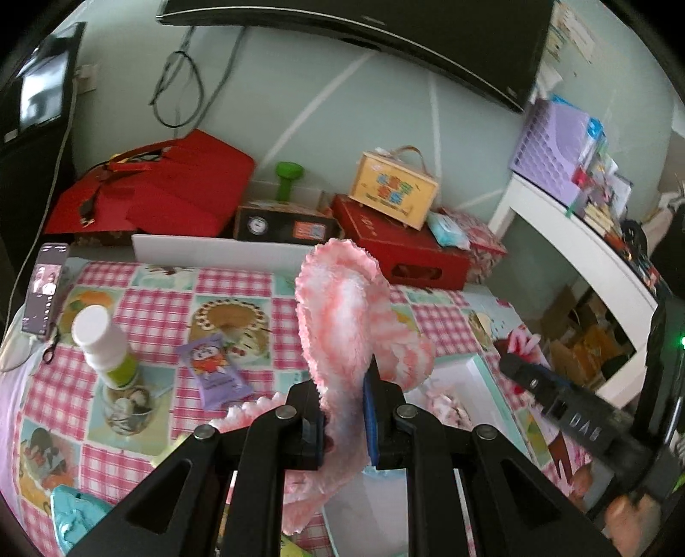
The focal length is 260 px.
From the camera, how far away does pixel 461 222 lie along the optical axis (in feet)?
2.387

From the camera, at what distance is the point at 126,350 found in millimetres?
206

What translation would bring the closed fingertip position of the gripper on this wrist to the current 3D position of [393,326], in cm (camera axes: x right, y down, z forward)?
(2.9, -1.7, 1.5)

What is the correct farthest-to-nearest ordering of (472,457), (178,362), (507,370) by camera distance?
(178,362) → (507,370) → (472,457)

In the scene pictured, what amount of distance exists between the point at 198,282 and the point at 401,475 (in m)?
0.389

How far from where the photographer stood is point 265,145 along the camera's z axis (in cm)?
58.4

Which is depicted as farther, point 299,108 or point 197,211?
point 299,108

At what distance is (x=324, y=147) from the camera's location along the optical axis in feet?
2.024

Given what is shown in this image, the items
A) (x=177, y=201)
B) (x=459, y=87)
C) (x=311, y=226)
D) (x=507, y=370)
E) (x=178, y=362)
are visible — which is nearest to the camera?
(x=507, y=370)

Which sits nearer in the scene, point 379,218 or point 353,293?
point 353,293

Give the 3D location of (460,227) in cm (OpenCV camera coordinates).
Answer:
(35.0, -19.6, 69.6)

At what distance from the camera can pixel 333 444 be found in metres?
0.088

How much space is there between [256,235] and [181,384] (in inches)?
10.71

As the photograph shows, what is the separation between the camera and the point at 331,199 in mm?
721

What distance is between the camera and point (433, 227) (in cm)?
65.3

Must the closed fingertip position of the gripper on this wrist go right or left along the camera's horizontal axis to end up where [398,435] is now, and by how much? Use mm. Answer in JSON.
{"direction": "right", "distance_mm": 18}

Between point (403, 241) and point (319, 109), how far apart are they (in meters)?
0.399

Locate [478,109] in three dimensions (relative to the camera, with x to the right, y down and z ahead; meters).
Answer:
(0.415, -0.560, 0.566)

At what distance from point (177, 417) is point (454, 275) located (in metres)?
0.656

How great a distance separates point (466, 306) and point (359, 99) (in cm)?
57.1

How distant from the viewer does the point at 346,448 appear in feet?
0.302

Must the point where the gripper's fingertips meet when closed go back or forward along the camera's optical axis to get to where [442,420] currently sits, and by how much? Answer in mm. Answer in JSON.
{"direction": "forward", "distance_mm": 157}

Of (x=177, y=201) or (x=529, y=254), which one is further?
(x=529, y=254)

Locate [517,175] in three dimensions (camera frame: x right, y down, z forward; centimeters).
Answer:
(58.0, -39.2, 65.7)

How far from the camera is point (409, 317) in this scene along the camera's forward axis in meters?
0.448

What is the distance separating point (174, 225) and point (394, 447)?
0.471 meters

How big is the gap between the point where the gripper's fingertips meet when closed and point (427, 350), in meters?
0.051
